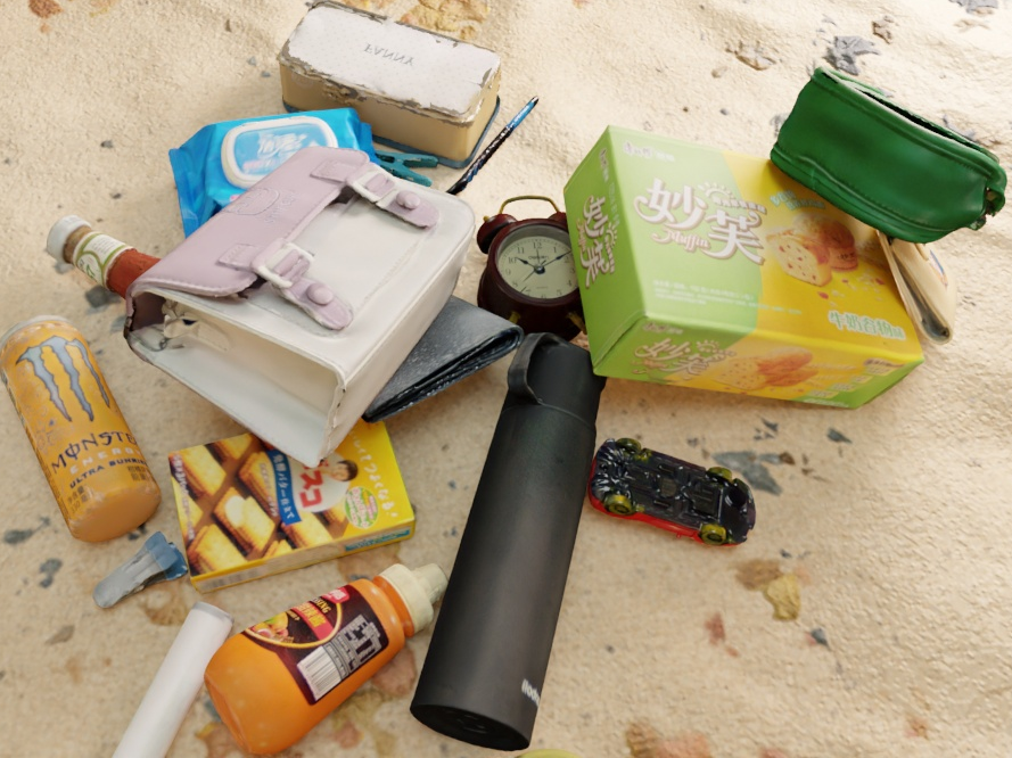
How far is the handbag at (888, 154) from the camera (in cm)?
68.7
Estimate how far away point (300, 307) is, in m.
0.593
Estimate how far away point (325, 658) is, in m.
0.561
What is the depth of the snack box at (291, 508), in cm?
65.4
